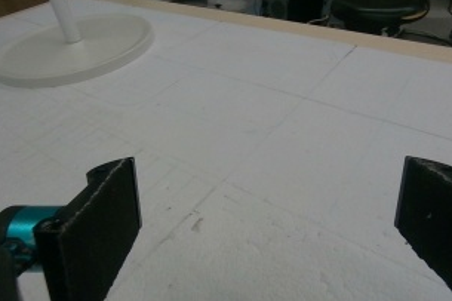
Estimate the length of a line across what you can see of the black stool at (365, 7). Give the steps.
Physical span ≈ 28.4 cm
Endpoints: (332, 5), (425, 13)
Apparent span = √((425 - 332)² + (13 - 5)²) = 93 px
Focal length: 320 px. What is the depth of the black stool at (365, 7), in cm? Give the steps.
Depth = focal length · physical span / apparent span = 320 · 28.4 / 93 = 97.7 cm
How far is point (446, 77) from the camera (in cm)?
30.0
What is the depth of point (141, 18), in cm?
47.0
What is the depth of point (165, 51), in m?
0.403
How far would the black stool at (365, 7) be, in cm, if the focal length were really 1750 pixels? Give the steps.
Depth = focal length · physical span / apparent span = 1750 · 28.4 / 93 = 534.4 cm
